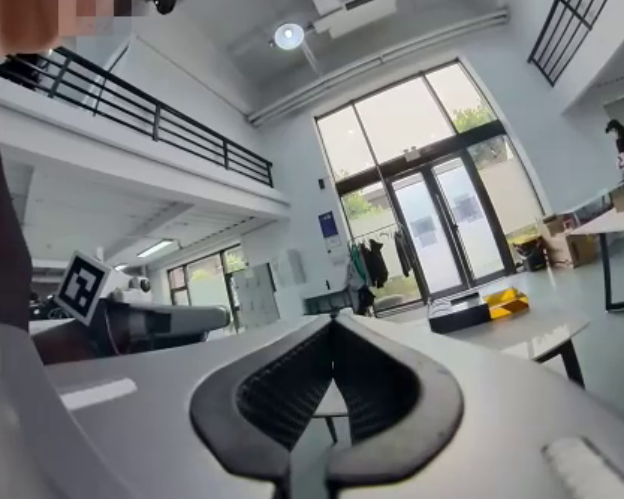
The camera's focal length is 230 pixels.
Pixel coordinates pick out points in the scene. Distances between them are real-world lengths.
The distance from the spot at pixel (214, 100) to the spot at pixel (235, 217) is 226 centimeters.
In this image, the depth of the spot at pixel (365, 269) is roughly 357 centimeters.
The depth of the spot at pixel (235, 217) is 434 centimeters.
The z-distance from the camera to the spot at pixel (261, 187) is 369 centimeters.
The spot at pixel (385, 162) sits 388 centimeters from the camera.
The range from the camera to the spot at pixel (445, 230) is 353 centimeters.
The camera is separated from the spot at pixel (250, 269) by 431 centimeters.
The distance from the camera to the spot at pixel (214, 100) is 346 centimeters.
